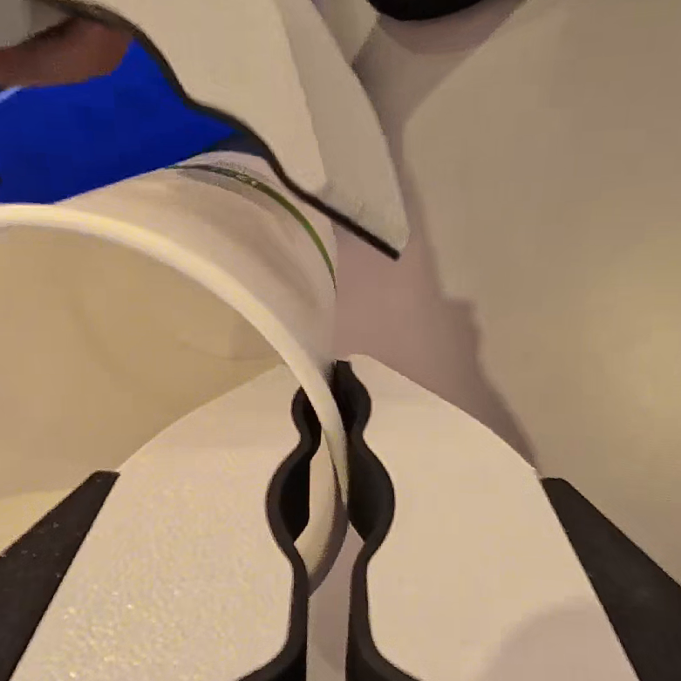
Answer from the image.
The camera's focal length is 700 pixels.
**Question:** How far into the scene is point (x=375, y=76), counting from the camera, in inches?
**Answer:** Roughly 14.2 in from the viewpoint.

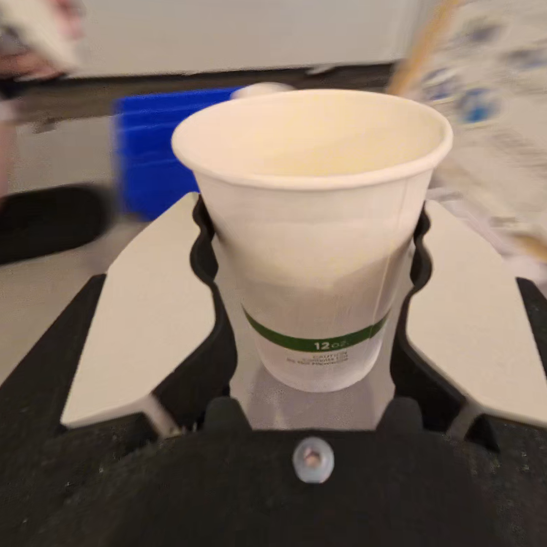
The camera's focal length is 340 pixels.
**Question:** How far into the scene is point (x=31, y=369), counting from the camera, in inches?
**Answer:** Roughly 2.9 in from the viewpoint.

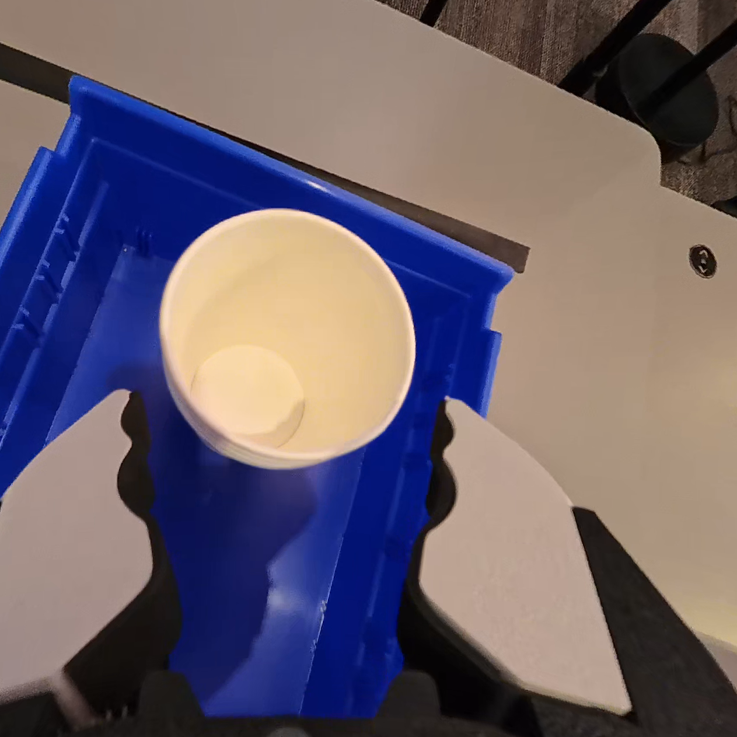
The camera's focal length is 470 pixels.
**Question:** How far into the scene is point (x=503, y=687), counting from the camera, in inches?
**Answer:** Roughly 2.3 in from the viewpoint.

